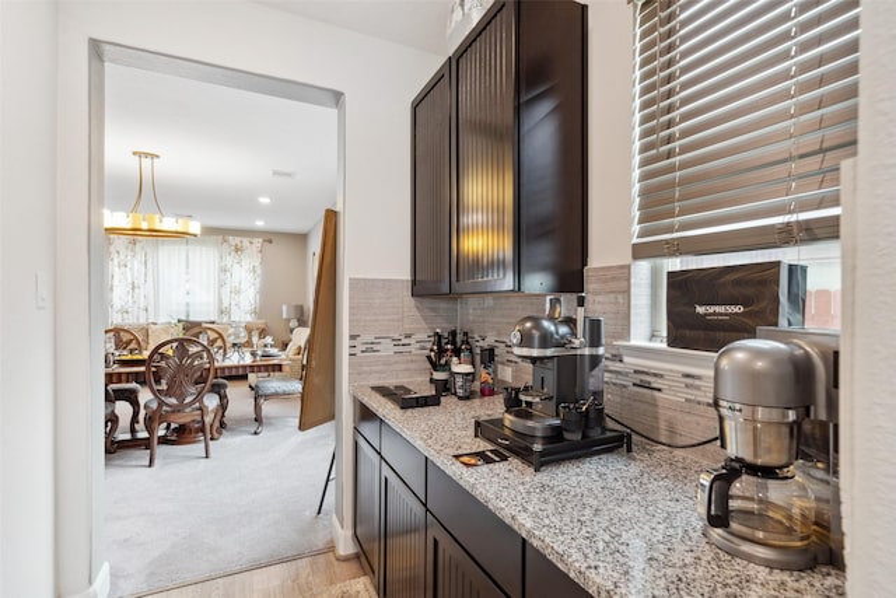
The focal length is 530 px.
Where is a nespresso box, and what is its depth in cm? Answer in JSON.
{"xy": [732, 303], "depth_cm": 107.2}
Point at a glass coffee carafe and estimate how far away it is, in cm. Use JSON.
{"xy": [772, 507], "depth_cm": 84.6}
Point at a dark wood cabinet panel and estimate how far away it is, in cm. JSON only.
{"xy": [433, 186], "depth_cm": 195.4}
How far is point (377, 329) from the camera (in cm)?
210.7
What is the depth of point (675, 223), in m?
1.22
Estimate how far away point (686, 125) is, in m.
1.20
